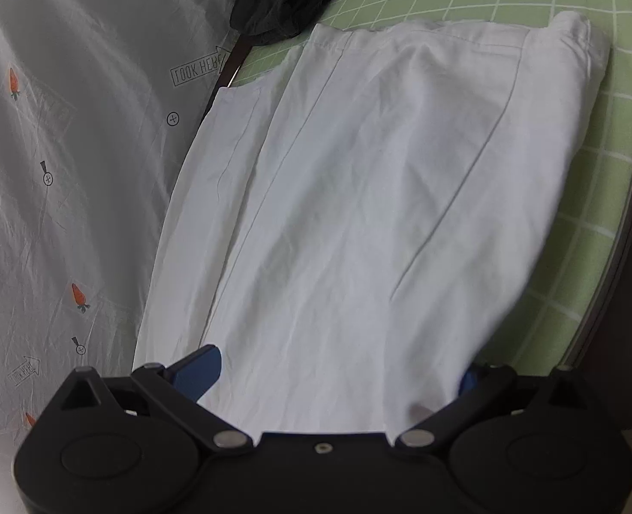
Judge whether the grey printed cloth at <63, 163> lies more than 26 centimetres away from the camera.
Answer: yep
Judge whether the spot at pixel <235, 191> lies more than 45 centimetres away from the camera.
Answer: nope
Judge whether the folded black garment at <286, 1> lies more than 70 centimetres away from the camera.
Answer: nope
